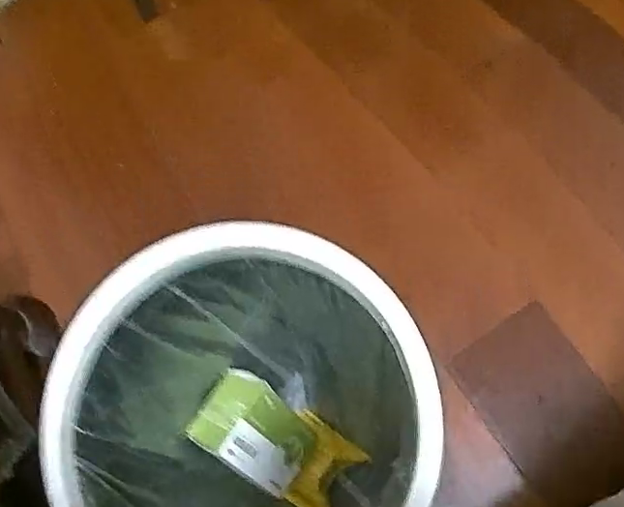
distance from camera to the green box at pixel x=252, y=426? Looks like 46.4 centimetres.
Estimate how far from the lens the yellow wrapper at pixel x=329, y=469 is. Estimated at 51.8 centimetres.
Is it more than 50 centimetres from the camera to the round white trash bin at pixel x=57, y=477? No
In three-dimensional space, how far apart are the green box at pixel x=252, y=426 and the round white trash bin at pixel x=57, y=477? Estimated: 17.6 centimetres.
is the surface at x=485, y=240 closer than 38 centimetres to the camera No
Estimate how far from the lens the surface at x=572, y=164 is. Looks like 64.1 centimetres.
